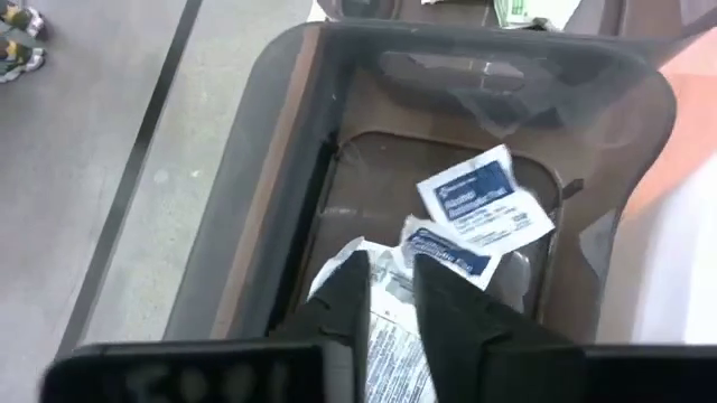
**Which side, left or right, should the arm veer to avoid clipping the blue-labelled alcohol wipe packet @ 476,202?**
left

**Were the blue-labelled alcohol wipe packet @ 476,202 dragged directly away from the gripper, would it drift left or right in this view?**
right

